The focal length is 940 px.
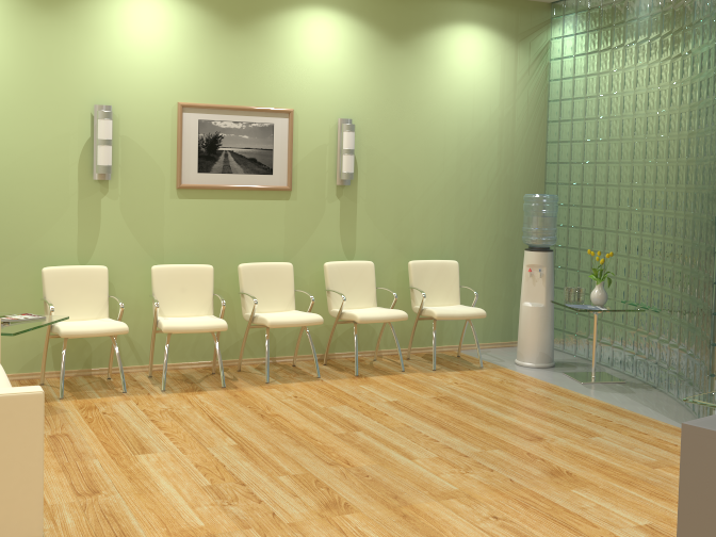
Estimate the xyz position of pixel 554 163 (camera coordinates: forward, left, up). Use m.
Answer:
(9.05, -1.90, 1.01)

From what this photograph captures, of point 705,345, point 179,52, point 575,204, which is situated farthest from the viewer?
point 575,204

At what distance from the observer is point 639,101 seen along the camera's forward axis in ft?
25.5

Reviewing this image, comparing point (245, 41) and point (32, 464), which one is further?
point (245, 41)

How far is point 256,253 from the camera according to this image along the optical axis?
316 inches

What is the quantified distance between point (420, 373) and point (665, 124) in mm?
2816

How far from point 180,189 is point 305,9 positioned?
1876 mm

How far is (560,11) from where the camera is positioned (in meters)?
8.91

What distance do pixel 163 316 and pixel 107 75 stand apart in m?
1.94

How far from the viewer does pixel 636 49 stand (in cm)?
781

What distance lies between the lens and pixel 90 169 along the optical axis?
24.2ft

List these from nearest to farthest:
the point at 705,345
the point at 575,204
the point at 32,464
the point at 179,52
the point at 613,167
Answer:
the point at 32,464 → the point at 705,345 → the point at 179,52 → the point at 613,167 → the point at 575,204

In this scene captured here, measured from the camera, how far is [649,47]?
25.0ft

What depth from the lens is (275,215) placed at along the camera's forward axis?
8.06 metres

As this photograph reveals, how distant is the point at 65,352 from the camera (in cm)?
682

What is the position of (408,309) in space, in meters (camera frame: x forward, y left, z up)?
(8.71, -0.47, -0.37)

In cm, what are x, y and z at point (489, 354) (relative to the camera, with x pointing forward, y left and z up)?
(882, -123, -80)

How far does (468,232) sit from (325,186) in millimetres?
1528

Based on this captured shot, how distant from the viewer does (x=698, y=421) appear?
2.23m

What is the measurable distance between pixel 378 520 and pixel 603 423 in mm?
2448

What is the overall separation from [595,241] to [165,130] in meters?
3.89

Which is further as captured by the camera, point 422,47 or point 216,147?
point 422,47
